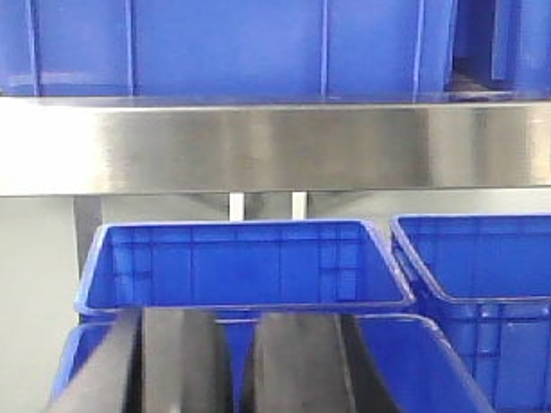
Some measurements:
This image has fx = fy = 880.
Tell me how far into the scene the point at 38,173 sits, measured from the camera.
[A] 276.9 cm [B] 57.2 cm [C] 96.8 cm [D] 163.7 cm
[B]
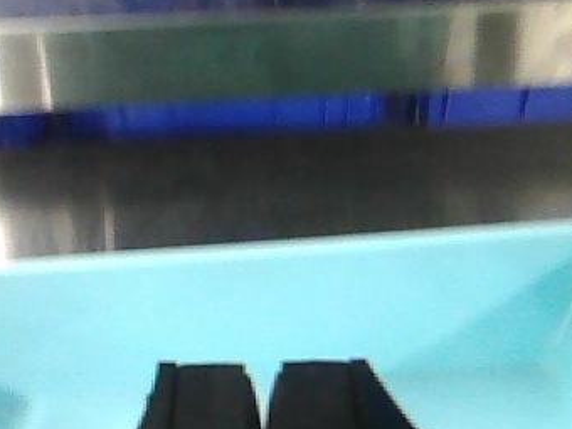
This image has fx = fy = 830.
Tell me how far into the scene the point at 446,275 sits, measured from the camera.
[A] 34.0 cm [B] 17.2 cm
[A]
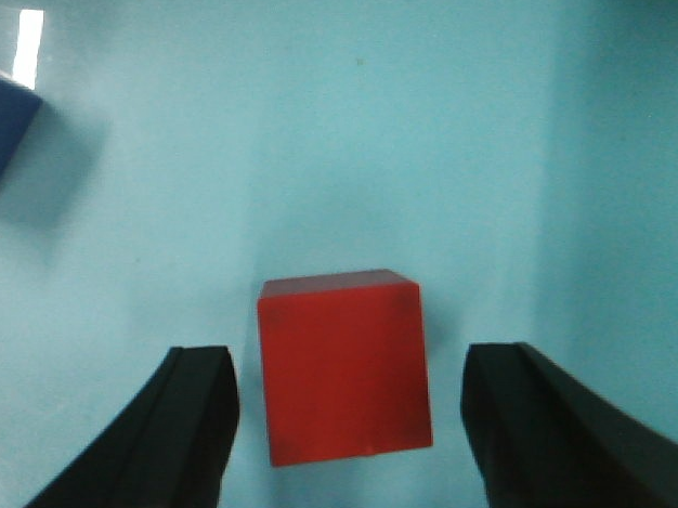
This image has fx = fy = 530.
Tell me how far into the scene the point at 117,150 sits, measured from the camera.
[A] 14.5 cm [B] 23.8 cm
[A]
